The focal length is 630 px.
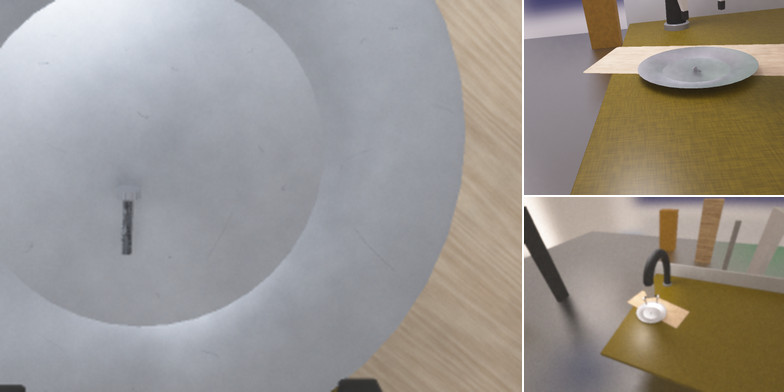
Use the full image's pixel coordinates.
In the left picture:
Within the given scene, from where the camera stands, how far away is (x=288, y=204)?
0.25m

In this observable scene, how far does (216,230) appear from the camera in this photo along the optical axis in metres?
0.25

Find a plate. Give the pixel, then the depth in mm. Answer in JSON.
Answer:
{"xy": [161, 79], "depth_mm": 228}

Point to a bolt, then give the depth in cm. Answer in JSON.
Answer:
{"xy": [128, 200], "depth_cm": 23.0}

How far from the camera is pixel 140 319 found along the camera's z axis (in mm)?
256

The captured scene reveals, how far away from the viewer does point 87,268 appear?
24.4 cm
